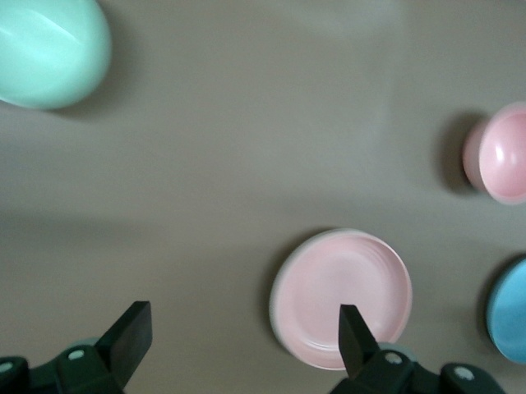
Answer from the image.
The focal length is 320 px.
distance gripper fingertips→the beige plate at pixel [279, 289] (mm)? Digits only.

252

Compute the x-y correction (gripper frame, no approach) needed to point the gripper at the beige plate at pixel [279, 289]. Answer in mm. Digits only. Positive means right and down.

28, 73

